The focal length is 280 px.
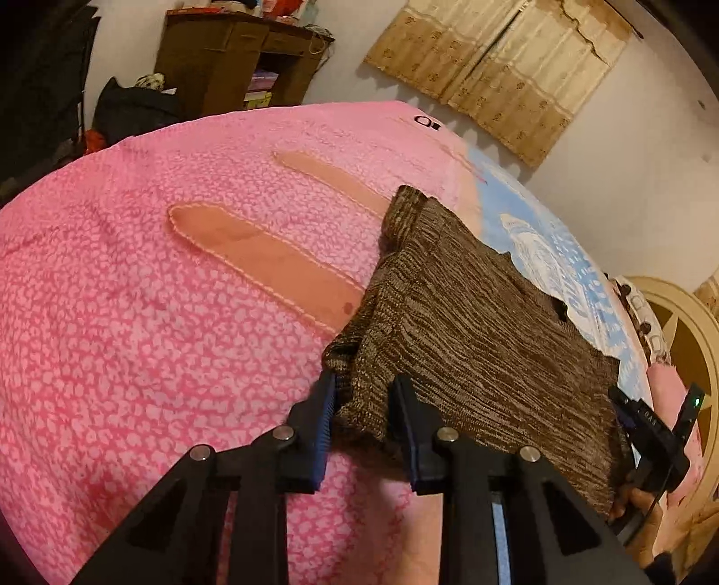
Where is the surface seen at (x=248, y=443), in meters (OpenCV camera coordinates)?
(-0.043, 0.052, 0.092)

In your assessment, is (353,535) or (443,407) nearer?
(353,535)

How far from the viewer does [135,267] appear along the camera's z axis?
9.6 cm

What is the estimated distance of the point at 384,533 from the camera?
91 mm

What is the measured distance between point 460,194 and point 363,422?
377 millimetres

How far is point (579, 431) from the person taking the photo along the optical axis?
0.172 meters

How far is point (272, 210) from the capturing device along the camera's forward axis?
0.163m

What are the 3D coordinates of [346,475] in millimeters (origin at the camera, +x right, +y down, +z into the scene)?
(-6, 70, 102)

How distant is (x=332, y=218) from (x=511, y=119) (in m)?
2.083

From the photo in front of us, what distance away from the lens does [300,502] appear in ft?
0.282

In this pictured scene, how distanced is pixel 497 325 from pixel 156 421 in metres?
0.214

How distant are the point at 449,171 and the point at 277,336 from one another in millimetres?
448

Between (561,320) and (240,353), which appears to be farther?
(561,320)

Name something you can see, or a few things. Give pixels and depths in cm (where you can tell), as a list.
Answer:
- wooden desk [234,59]
- pink blanket [157,315]: 9.3 cm
- brown knitted garment [472,329]: 17.4 cm

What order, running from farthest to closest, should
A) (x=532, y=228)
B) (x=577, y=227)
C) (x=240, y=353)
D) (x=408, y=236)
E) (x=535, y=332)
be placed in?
(x=577, y=227) → (x=532, y=228) → (x=535, y=332) → (x=408, y=236) → (x=240, y=353)

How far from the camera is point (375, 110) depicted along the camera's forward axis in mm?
540

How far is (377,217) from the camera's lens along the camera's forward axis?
0.707ft

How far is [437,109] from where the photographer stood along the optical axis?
5.264 ft
